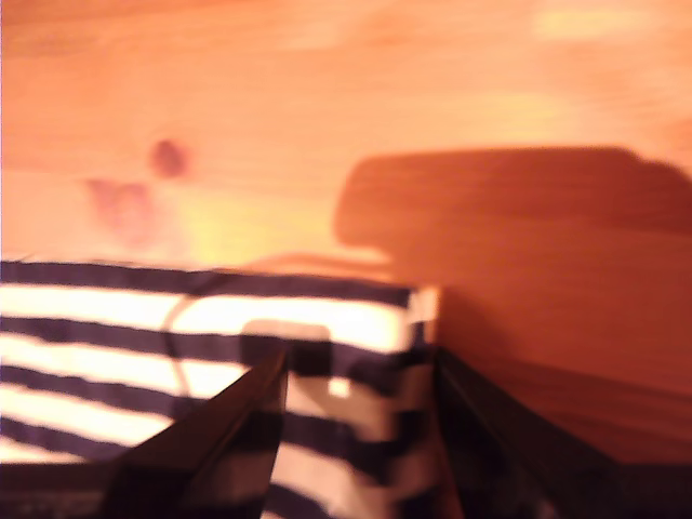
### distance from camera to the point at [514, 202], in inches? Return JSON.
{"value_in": 5.0}

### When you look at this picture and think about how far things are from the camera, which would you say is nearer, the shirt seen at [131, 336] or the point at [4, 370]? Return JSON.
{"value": "shirt seen at [131, 336]"}

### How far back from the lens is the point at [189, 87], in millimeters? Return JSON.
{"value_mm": 169}

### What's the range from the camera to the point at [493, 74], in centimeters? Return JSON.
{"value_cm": 13.0}

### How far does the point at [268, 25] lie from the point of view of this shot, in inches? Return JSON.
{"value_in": 6.2}

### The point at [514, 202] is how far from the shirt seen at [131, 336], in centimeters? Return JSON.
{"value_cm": 13.1}

